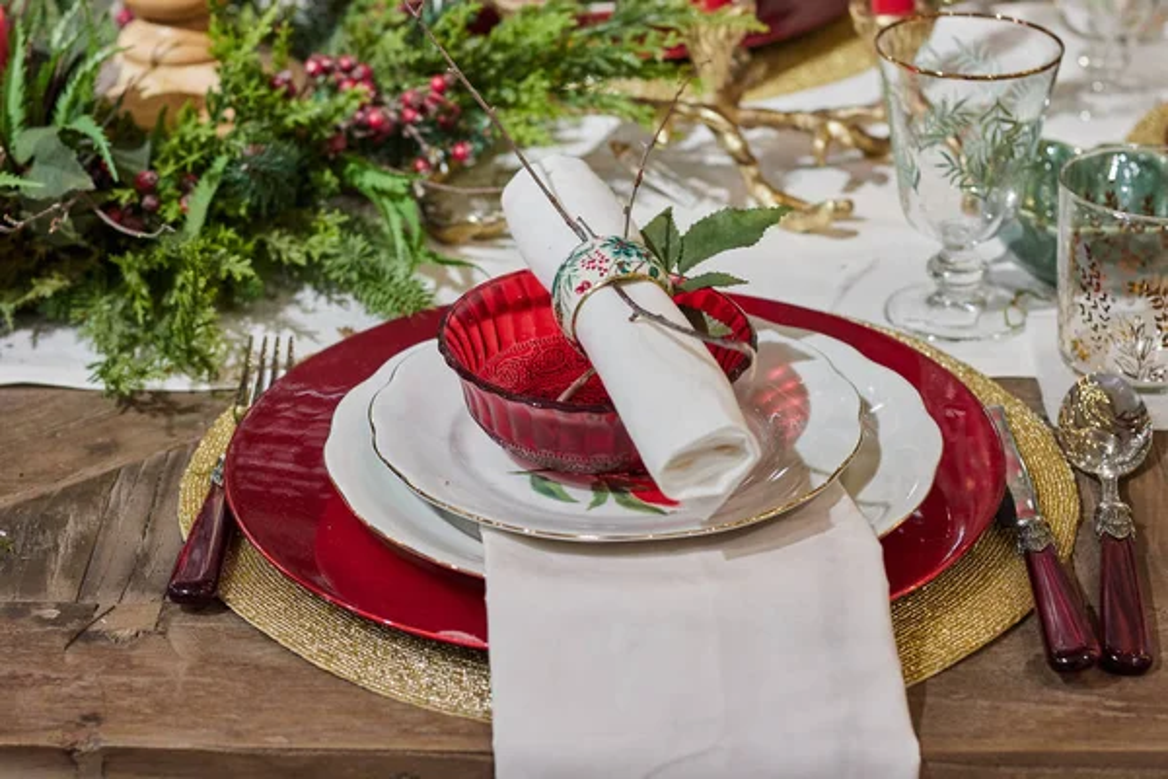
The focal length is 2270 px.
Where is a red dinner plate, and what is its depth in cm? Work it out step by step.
Location: (454, 600)
Edges: (232, 501), (997, 454)
Apparent size = sqrt((997 - 232)^2 + (501 - 454)^2) = 766 px
Actual size: about 32.5 cm
Distance = focal length * actual size / apparent size = 2270 * 32.5 / 766 = 96.3 cm
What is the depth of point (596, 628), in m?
0.87
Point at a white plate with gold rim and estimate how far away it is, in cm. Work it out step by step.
Location: (460, 548)
Edges: (337, 489), (939, 431)
Apparent size = sqrt((939 - 337)^2 + (489 - 431)^2) = 605 px
Actual size: about 25.4 cm
Distance = focal length * actual size / apparent size = 2270 * 25.4 / 605 = 95.3 cm
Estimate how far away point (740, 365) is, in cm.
94.9
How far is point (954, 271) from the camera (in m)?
1.23
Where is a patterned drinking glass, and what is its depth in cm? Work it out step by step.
Location: (962, 154)
Edges: (954, 337), (970, 14)
Apparent size = sqrt((970 - 954)^2 + (337 - 14)^2) = 323 px
Actual size: about 17.1 cm
Distance = focal length * actual size / apparent size = 2270 * 17.1 / 323 = 120.2 cm
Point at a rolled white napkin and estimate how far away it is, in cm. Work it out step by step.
Location: (635, 351)
Edges: (526, 172), (729, 491)
Apparent size = sqrt((729 - 526)^2 + (491 - 172)^2) = 378 px
Actual size: about 14.8 cm
Distance = focal length * actual size / apparent size = 2270 * 14.8 / 378 = 88.9 cm
